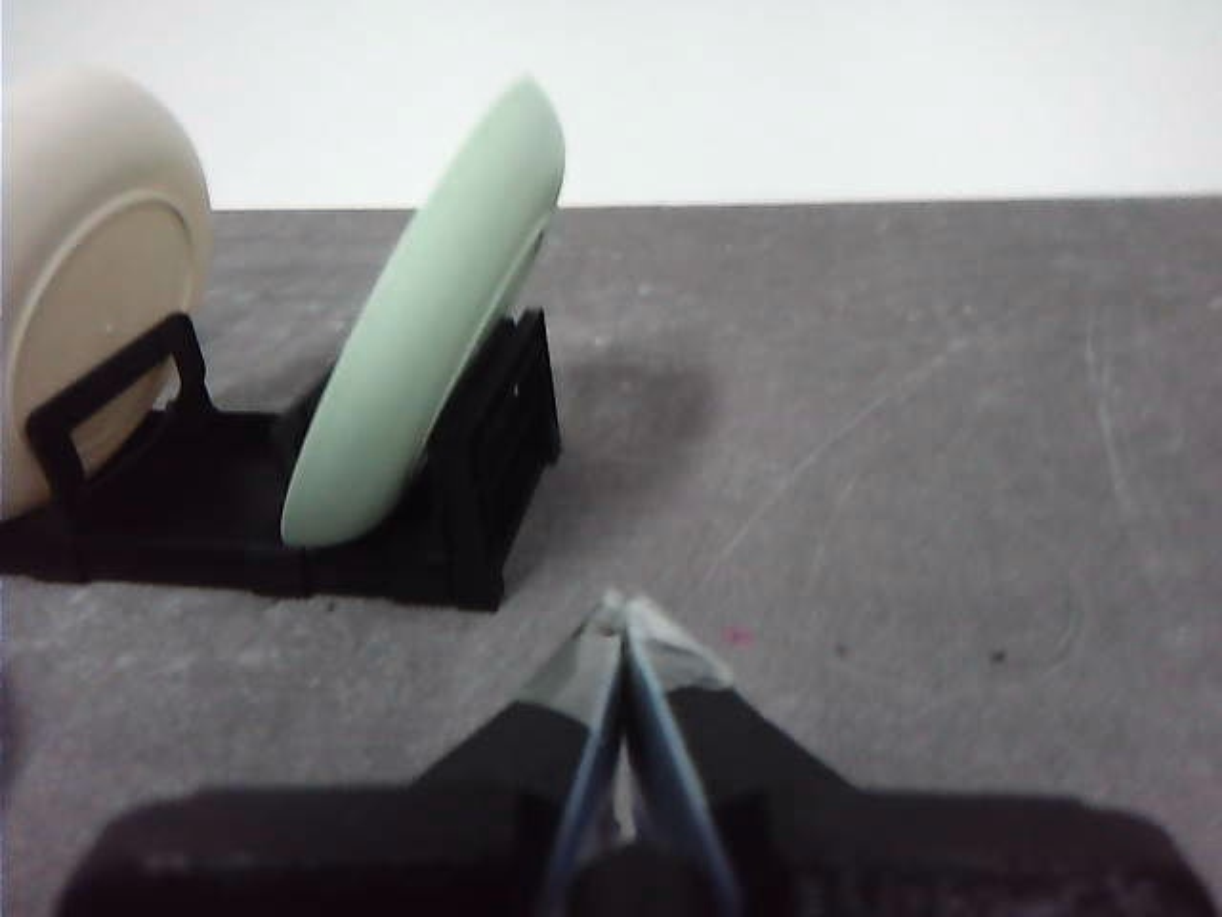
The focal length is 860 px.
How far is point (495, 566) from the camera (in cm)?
34.0
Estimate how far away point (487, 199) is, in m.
0.257
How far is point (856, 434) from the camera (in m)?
0.427
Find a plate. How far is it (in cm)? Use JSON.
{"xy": [455, 268], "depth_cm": 25.1}
